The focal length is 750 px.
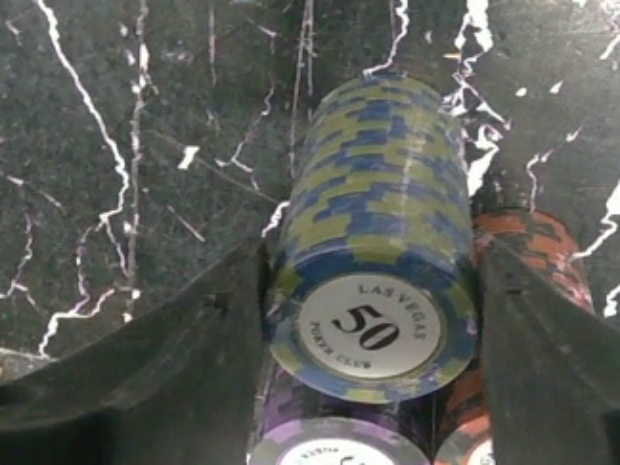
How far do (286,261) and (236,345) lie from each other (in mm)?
23

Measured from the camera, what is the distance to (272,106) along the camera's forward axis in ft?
0.62

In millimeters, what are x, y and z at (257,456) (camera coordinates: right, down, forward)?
(-11, 47, 165)

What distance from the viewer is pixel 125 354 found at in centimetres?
9.3

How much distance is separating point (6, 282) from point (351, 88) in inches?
5.07

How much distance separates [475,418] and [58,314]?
0.15 m

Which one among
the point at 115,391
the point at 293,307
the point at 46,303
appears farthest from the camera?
the point at 46,303

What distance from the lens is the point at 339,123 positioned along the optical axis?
16.7cm

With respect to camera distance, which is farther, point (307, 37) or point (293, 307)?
point (307, 37)

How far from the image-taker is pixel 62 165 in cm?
20.8

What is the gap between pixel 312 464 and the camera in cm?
16.5

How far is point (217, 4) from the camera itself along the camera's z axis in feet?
0.57

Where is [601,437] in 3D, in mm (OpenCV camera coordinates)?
(26, 18, 67)

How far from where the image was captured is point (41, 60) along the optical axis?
0.619ft

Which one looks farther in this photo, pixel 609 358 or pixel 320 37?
pixel 320 37

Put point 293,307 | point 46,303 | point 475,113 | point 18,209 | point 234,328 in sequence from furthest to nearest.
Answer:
point 46,303, point 18,209, point 475,113, point 293,307, point 234,328

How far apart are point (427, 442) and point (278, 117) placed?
0.09 meters

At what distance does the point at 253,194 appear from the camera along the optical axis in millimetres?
206

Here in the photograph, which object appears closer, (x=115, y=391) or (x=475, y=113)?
(x=115, y=391)

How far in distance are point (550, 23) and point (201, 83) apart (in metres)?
0.09

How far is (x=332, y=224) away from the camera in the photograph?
0.14m

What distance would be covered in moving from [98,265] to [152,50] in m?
0.07

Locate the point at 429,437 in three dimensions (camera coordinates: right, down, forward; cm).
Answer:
(2.6, 4.3, 16.2)
